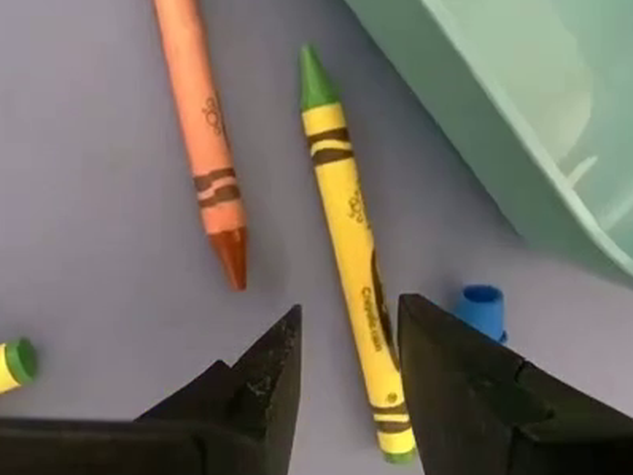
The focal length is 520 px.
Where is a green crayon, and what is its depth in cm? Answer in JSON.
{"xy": [350, 254], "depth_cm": 10.8}
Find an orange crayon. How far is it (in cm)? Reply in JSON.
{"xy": [196, 111], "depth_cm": 10.0}
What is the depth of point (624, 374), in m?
0.136
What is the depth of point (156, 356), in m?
0.107
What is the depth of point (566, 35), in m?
0.121
